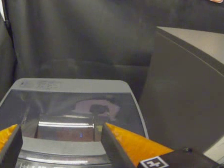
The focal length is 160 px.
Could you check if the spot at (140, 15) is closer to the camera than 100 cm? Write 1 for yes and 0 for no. 1
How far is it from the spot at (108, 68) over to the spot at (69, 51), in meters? Somewhere around 0.136 m.
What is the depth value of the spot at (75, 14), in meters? It's 0.386 m away.
